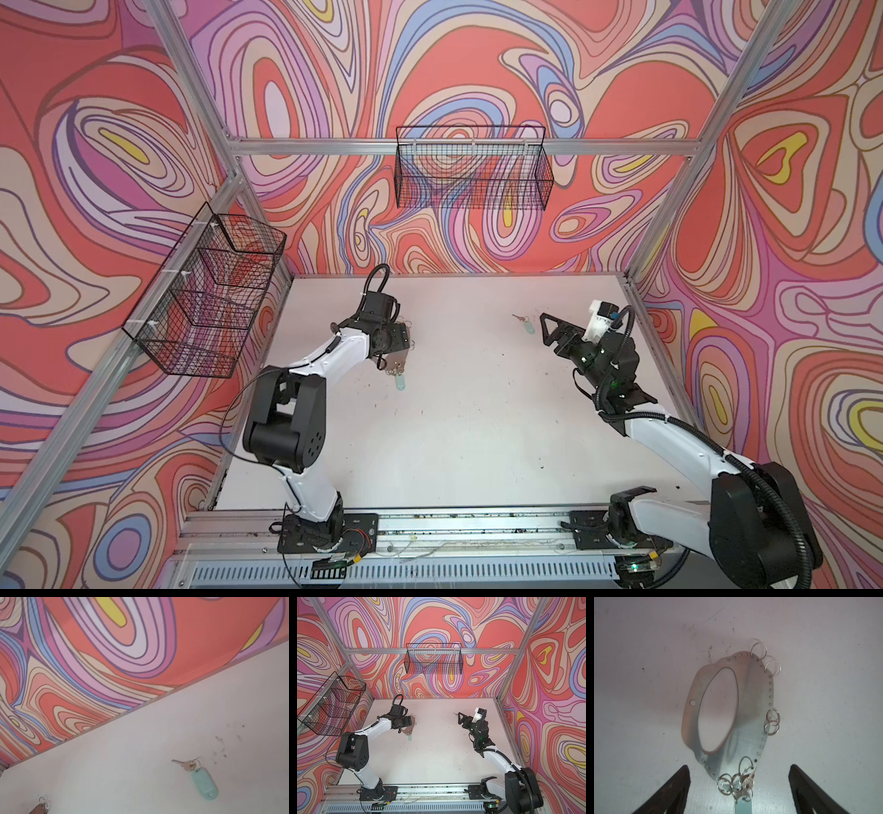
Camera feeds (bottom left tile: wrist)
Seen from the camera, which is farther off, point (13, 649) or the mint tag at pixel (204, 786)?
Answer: Point (13, 649).
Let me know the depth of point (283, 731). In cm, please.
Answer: 32.2 centimeters.
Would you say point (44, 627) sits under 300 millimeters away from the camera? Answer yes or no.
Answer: No.
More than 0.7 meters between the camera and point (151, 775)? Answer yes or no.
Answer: No.
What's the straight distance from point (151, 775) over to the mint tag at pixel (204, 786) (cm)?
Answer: 9.3 centimeters.
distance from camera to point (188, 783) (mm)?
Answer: 328 millimeters.
